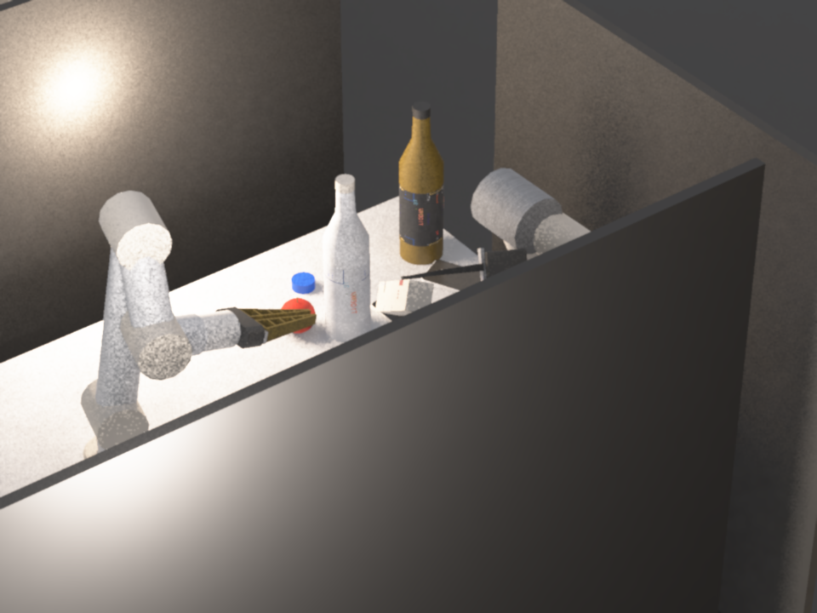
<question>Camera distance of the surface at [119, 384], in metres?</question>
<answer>3.7 metres</answer>
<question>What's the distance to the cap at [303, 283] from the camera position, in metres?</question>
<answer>4.1 metres</answer>
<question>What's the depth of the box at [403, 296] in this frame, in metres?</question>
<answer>3.6 metres</answer>
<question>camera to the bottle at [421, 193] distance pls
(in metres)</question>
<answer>4.1 metres</answer>
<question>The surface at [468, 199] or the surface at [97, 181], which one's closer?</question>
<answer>The surface at [97, 181]</answer>
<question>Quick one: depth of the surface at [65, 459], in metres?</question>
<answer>3.8 metres</answer>
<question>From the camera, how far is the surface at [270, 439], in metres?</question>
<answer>3.1 metres</answer>
